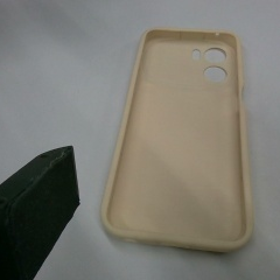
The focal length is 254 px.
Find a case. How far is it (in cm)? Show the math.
Location: (185, 134)
Edge pixels: (120, 129), (247, 144)
Size in pixels = √((247 − 120)² + (144 − 129)²) = 128 px
Physical size ≈ 8.2 cm
Depth = focal length × physical size ÷ size in pixels = 254 × 8.2 ÷ 128 = 16.3 cm
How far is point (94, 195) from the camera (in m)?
0.148
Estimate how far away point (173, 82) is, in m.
0.194
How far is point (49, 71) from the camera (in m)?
0.200
